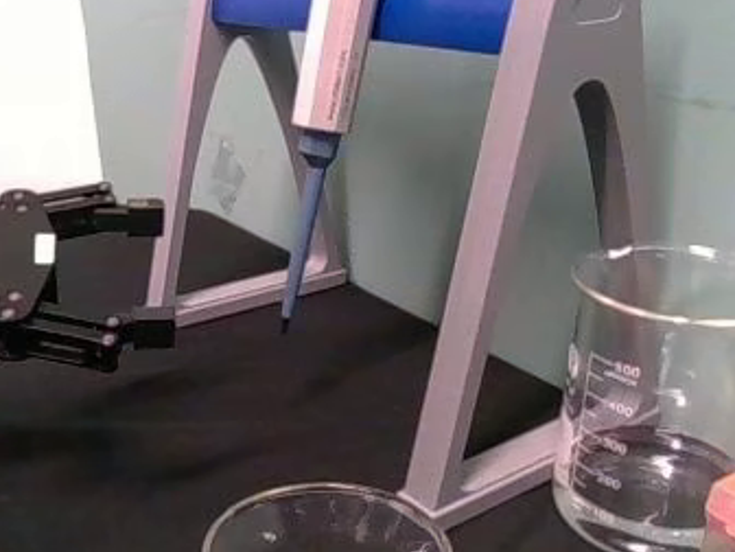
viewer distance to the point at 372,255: 66.2 centimetres.
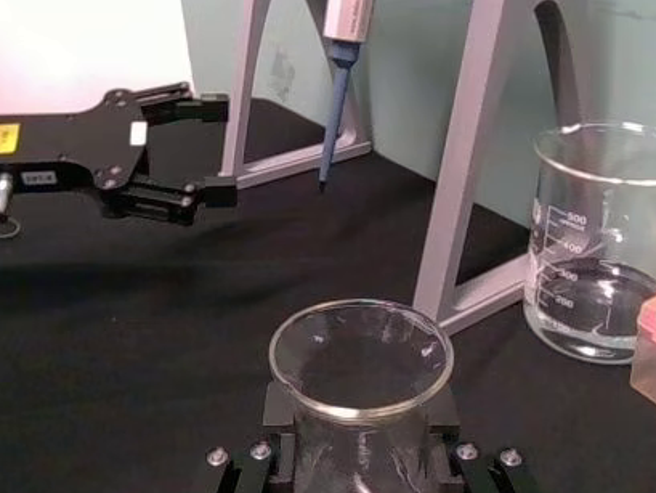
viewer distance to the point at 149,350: 39.9 centimetres.
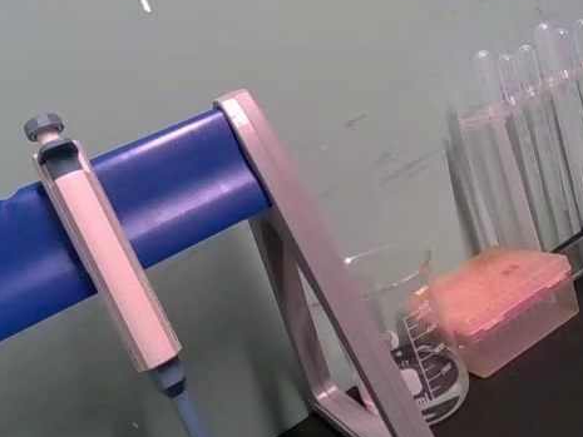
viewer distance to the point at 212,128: 28.3 centimetres.
